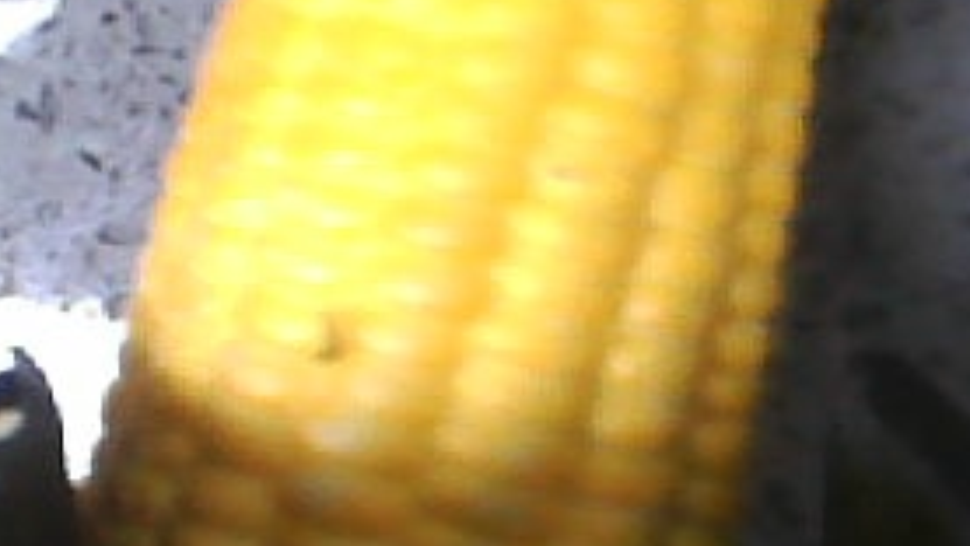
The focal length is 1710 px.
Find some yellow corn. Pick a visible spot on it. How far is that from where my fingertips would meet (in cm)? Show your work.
Where the fingertips would meet: at (458, 488), depth ≈ 11.7 cm
Yellow corn: at (414, 495), depth ≈ 10.5 cm
Ahead = object depth − fingertip depth = 10.5 − 11.7 = -1.2 cm
Right of the fingertips ≈ -0.3 cm
Down from the fingertips ≈ -0.3 cm
Total distance = √(ahead² + right² + down²) = √((-1.2)² + (-0.3)² + (-0.3)²) = 1.3 cm
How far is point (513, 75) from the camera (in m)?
0.112
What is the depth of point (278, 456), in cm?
10.6
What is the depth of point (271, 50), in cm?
12.0
